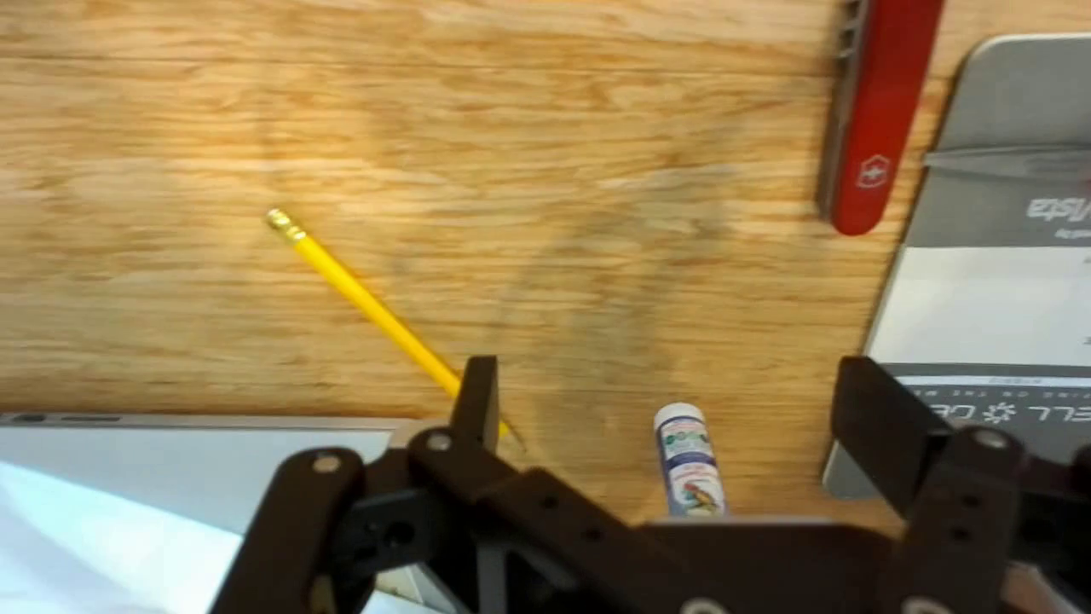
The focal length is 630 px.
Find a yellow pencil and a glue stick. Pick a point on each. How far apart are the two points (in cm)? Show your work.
Yellow pencil: pixel (361, 298), depth ≈ 24.5 cm
Glue stick: pixel (691, 465), depth ≈ 25.6 cm
Gap in the image plane ≈ 14.8 cm
Depth gap = 25.6 - 24.5 = 1.1 cm
Distance = √(gap in the image plane² + depth gap²) = √(14.8² + 1.1²) = 14.8 cm
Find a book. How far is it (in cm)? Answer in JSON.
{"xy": [996, 298], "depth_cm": 24.4}
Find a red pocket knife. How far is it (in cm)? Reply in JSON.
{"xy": [887, 118], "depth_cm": 19.3}
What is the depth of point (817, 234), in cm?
23.2
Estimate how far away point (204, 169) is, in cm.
21.8
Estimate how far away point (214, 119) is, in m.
0.207
